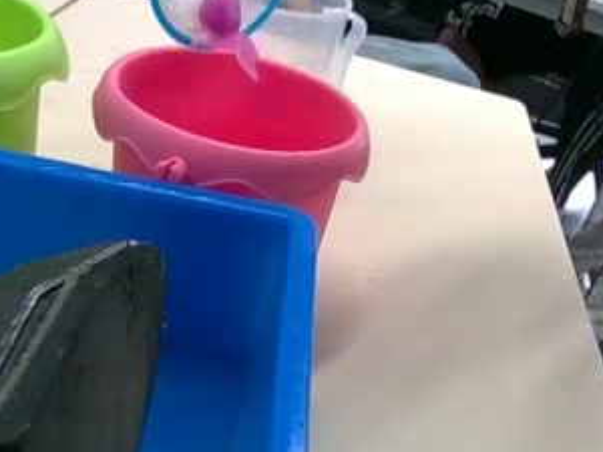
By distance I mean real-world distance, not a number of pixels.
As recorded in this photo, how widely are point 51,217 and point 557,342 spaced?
25.4 centimetres

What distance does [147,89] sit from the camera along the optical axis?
1.185 ft

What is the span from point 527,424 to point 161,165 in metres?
0.19

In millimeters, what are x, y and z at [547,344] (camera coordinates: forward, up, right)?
(397, -62, 128)

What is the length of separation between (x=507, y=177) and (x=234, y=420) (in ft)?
1.14

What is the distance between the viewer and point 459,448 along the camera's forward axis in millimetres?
317

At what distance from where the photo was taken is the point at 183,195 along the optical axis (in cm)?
29.1

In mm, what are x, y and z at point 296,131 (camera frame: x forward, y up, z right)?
(384, 44, -2)

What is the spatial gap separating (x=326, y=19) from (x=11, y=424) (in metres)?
0.41

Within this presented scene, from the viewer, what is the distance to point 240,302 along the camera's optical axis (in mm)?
310

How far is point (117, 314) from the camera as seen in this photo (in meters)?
0.08

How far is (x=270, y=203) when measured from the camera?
298 millimetres

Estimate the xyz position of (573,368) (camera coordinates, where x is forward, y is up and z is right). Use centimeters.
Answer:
(38.4, -7.2, 13.8)

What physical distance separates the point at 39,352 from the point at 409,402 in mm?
286

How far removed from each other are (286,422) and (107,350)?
0.13 meters

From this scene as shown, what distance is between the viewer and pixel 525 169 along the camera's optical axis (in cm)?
58.9

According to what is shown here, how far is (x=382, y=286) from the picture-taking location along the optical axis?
410 millimetres

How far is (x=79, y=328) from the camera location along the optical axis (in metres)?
0.07
